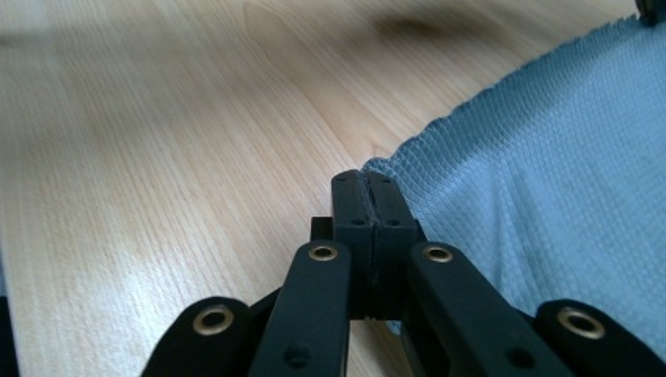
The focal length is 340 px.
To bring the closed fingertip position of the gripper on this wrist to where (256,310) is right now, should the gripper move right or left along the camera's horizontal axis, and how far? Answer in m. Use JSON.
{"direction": "left", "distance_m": 0.023}

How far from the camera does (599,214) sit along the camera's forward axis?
0.126 m

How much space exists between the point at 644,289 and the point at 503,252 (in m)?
0.041

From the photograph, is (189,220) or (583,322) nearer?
(583,322)

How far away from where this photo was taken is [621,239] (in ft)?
0.386

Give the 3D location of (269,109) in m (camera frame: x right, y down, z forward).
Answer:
(-0.029, -0.037, 0.159)

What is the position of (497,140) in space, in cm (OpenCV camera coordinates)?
(7.3, -2.1, 15.2)

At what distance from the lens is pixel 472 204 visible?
123 millimetres

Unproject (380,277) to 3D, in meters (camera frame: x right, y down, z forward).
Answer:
(0.011, 0.020, 0.079)

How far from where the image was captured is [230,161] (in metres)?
0.142

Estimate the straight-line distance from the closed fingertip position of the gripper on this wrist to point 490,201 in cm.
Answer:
5.1

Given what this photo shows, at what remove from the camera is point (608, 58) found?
0.185 m

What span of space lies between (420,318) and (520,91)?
145mm

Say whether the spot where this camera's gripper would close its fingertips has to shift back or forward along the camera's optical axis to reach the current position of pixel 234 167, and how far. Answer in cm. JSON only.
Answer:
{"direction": "forward", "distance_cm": 2.8}

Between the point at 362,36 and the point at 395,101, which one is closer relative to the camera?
the point at 395,101

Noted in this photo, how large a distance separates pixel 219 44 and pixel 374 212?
0.146 m

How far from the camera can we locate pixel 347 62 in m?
0.181

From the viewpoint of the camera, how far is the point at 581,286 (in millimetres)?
101

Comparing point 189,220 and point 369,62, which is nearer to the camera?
point 189,220

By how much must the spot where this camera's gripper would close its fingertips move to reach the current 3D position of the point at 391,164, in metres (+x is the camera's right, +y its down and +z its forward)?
(0.013, -0.016, 0.015)

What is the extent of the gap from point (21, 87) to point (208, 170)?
103 millimetres

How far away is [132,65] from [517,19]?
226 millimetres

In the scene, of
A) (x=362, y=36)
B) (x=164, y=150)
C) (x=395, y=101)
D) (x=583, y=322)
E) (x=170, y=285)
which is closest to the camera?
(x=583, y=322)

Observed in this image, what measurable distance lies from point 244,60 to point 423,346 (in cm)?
16.0

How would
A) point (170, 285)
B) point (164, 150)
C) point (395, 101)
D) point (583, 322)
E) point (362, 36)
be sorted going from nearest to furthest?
point (583, 322)
point (170, 285)
point (164, 150)
point (395, 101)
point (362, 36)

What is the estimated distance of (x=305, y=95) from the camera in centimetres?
16.5

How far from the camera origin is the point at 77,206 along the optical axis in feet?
0.415
